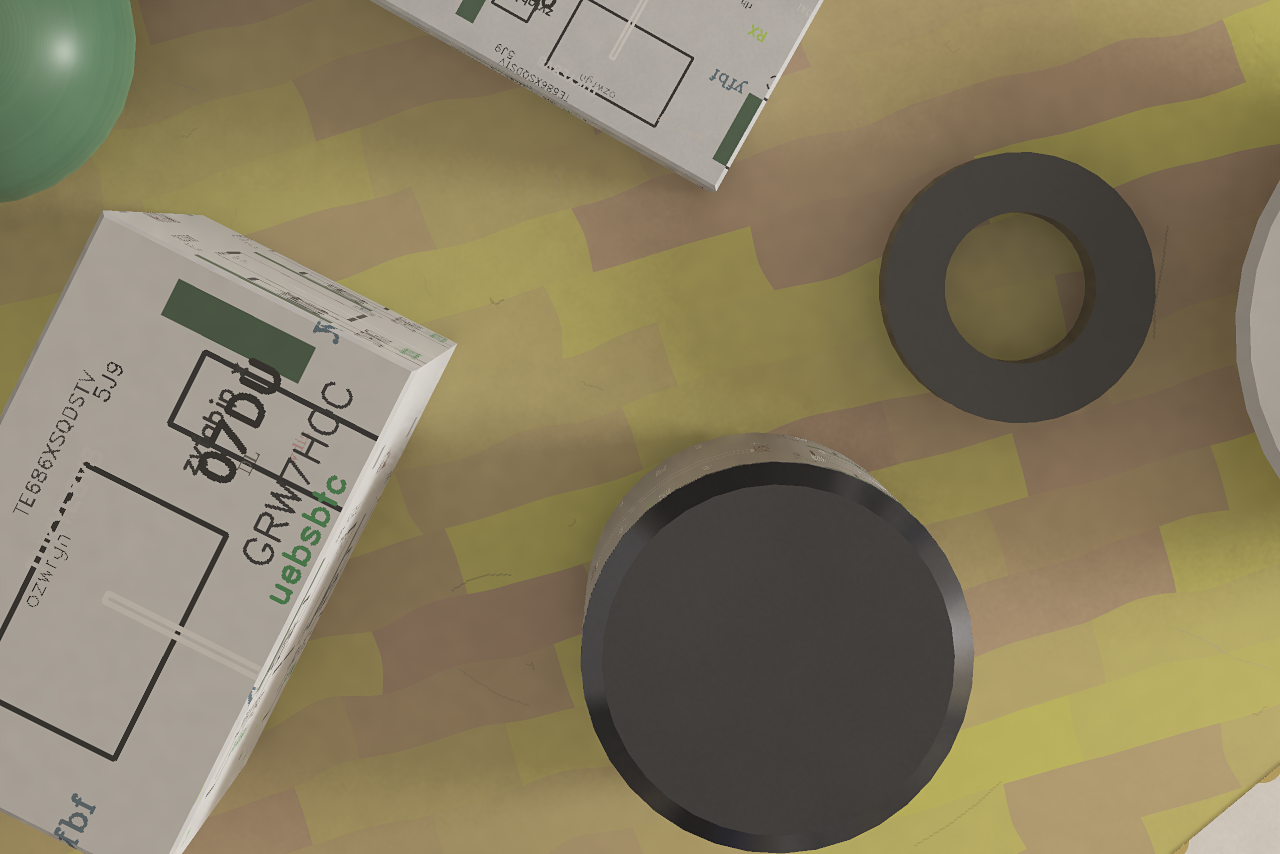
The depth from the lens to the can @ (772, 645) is 68.6 cm.
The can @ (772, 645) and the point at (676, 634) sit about 1.8 cm from each other.
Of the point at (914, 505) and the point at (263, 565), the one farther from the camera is the point at (914, 505).
